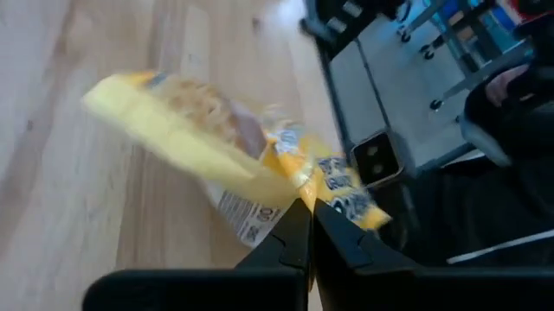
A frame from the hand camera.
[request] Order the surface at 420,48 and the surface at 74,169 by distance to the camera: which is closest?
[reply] the surface at 74,169
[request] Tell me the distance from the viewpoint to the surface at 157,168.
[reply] 16 centimeters
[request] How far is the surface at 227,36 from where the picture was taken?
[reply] 26 centimeters
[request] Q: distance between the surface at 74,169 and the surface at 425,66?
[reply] 403 centimeters
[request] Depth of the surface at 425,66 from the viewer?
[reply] 348 centimeters
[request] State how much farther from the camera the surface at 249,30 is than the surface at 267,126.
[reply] 16 centimeters
